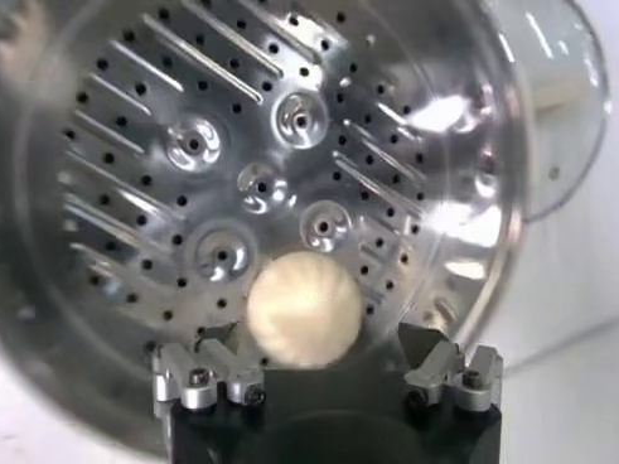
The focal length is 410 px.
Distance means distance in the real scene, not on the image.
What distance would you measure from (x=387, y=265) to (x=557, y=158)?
365 millimetres

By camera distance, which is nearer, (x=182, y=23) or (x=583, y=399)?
(x=182, y=23)

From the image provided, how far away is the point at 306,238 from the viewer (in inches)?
11.67

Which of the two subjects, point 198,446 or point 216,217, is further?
point 216,217

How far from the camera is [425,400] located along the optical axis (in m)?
0.148

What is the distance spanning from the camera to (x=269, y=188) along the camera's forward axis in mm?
284

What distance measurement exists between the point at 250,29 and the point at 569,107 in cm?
45.9

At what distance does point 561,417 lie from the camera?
0.436m

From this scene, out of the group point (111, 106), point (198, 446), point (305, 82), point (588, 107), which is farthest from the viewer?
point (588, 107)

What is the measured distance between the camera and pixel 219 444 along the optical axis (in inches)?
4.96

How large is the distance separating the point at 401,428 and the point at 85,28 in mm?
251

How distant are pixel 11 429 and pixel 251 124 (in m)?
0.381

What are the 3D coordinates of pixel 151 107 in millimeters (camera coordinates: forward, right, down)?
(253, -98, -77)

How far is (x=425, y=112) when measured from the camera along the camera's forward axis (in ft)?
0.986

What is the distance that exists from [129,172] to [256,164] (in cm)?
8.0

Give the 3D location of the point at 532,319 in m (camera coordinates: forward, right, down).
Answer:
(0.556, 0.300, 0.118)

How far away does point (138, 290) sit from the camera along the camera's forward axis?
25.9 centimetres

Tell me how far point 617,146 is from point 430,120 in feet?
1.387

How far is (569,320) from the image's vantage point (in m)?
0.574

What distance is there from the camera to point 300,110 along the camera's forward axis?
28.4 centimetres

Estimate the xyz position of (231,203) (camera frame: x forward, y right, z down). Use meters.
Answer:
(0.276, -0.052, -0.019)

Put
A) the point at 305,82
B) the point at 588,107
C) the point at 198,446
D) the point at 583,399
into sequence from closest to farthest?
the point at 198,446, the point at 305,82, the point at 583,399, the point at 588,107

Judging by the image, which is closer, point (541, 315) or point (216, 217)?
point (216, 217)
